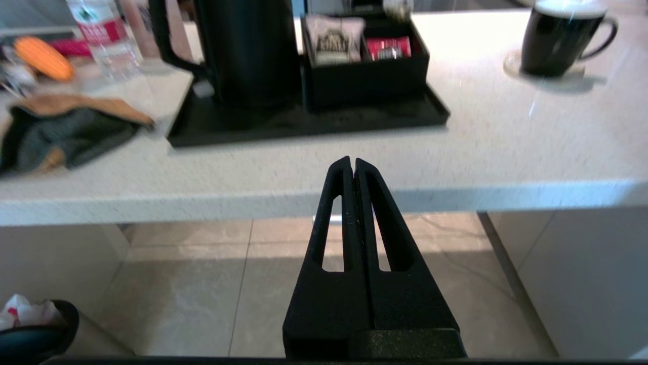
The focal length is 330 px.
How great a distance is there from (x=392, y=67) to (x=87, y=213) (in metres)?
0.410

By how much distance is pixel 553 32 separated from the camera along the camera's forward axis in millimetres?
466

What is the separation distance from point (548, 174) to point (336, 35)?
32.5cm

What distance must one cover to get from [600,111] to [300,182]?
39.7 cm

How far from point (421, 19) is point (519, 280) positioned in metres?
1.018

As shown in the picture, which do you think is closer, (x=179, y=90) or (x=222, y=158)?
(x=222, y=158)

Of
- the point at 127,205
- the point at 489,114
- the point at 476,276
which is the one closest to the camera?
the point at 127,205

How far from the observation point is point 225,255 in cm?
128.5

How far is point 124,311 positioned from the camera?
1159mm

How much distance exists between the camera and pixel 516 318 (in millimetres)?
1110

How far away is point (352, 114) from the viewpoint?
1.430 ft

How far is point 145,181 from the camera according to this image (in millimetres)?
359

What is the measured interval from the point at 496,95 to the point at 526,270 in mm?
923

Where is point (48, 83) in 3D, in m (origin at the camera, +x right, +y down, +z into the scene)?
(-0.477, -0.180, 0.562)

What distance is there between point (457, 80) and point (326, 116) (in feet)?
0.682

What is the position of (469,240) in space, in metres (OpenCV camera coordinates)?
(0.589, 0.215, 1.324)

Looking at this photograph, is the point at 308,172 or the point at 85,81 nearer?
the point at 308,172

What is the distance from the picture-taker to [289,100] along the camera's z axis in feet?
1.545

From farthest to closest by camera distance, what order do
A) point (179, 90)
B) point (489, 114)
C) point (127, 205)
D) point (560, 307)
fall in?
point (560, 307)
point (179, 90)
point (489, 114)
point (127, 205)

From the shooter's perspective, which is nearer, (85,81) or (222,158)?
(222,158)

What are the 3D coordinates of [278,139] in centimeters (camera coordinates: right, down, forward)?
(-5.5, -5.7, 39.4)

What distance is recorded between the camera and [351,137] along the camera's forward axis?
0.398 metres

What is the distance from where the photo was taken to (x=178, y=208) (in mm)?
353
